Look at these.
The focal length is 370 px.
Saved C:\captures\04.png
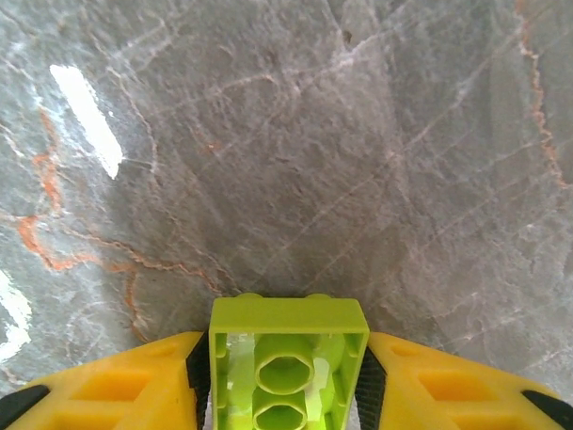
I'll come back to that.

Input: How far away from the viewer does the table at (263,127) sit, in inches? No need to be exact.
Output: roughly 3 in
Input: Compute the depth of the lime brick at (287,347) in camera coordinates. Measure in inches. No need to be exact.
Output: roughly 3 in
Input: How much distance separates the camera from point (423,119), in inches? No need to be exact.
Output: roughly 3 in
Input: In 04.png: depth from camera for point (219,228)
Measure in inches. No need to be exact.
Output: roughly 3 in
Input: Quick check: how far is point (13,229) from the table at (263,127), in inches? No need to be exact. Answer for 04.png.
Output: roughly 2 in
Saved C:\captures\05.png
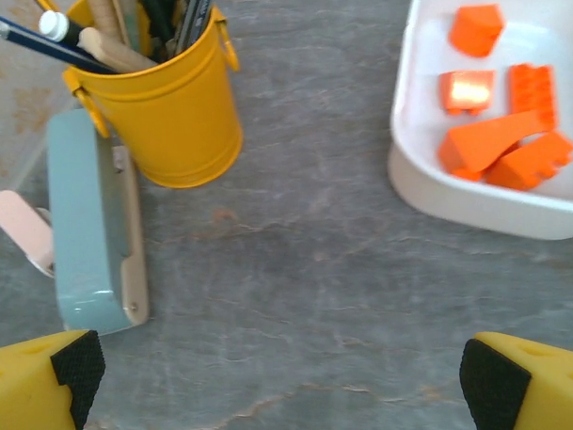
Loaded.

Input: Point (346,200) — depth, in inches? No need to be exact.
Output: roughly 11 in
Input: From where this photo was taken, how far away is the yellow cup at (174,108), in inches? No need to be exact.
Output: roughly 9 in
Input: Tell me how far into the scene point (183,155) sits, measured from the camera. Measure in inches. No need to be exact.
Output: roughly 10 in
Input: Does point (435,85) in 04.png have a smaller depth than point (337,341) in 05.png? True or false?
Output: true
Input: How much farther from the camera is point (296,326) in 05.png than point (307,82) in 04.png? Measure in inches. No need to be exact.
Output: 7 in
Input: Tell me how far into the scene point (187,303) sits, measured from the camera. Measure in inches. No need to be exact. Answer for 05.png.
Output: roughly 10 in
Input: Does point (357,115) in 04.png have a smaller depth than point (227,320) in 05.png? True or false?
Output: true
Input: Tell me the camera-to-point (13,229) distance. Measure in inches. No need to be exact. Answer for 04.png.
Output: roughly 3 in
